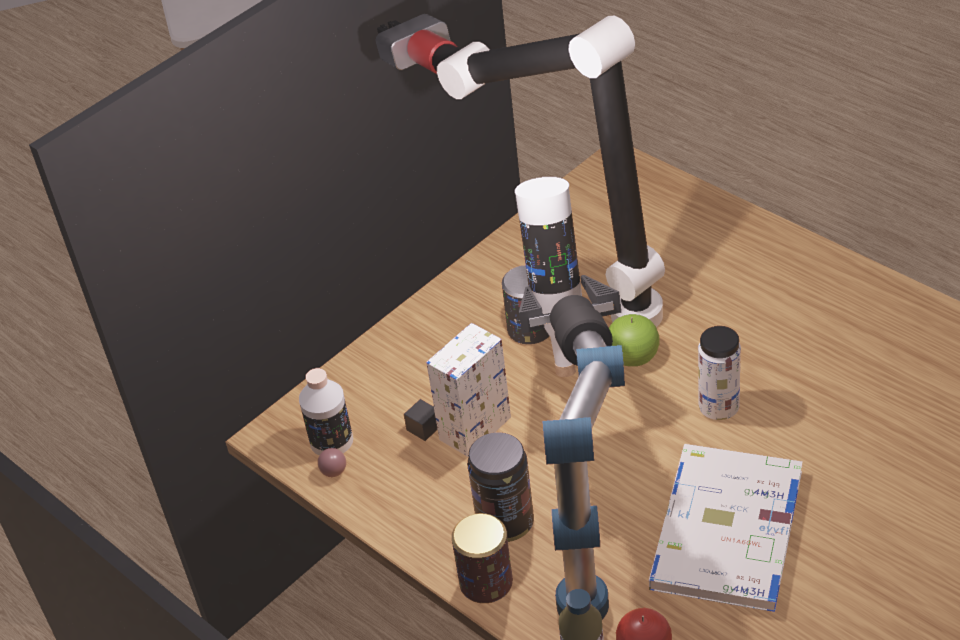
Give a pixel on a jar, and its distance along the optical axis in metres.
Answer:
[501,482], 2.180 metres

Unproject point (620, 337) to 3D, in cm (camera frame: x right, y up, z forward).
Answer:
(21.3, -2.7, 244.9)

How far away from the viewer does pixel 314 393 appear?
234.9cm

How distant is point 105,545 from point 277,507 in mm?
1171

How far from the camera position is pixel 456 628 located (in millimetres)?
3123

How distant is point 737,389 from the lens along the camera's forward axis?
2365 mm

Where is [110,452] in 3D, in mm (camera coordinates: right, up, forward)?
(-811, -291, 3545)

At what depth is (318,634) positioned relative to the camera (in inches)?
123.79

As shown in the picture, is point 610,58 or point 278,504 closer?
point 610,58

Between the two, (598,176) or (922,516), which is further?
(598,176)

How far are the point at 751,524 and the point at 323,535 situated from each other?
123.9 cm

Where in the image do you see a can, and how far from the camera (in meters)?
(482, 558), 2.128 meters

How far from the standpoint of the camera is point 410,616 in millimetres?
3154

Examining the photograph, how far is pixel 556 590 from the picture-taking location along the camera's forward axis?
7.108 feet

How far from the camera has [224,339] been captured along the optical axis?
2765 millimetres

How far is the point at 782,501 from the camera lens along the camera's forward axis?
7.384 feet

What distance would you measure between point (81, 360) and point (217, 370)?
3.566ft

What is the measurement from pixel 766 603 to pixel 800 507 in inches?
7.20

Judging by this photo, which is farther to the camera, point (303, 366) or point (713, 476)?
point (303, 366)
